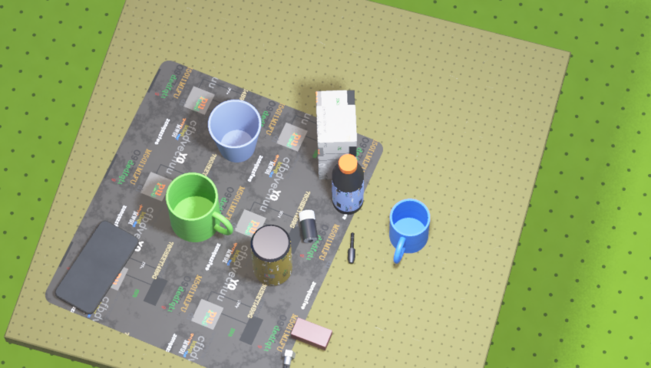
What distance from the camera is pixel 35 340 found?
3857 millimetres

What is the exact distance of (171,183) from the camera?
12.642ft

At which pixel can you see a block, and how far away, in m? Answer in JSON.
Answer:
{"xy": [311, 333], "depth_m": 3.836}

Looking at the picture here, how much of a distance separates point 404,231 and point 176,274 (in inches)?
15.41

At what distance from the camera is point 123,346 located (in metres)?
3.852

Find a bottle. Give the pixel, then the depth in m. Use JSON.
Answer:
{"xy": [348, 185], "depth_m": 3.826}

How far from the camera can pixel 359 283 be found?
3891 millimetres

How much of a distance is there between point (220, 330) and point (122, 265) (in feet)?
0.662

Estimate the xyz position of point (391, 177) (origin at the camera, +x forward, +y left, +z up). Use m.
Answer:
(3.964, -0.114, 0.011)

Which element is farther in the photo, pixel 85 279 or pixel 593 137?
pixel 593 137

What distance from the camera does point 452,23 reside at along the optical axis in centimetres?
407.5

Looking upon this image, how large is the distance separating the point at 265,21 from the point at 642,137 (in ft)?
3.454

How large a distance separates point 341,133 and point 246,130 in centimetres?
23.2

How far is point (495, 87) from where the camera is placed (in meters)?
4.027

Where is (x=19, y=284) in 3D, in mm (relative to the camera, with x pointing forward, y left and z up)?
(4671, 616, -202)

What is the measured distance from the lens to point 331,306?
387.6 centimetres

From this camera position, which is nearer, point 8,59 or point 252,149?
point 252,149

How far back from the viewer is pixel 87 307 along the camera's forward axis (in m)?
3.870
